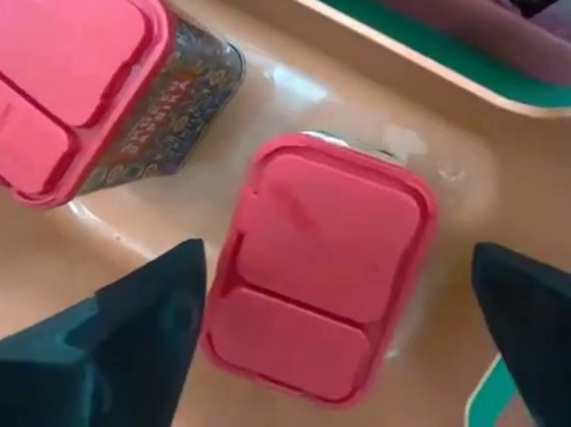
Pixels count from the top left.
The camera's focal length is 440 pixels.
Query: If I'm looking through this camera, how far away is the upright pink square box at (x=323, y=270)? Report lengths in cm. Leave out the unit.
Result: 10.7
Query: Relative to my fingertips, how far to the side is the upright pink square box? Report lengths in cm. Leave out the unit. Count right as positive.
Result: -0.4
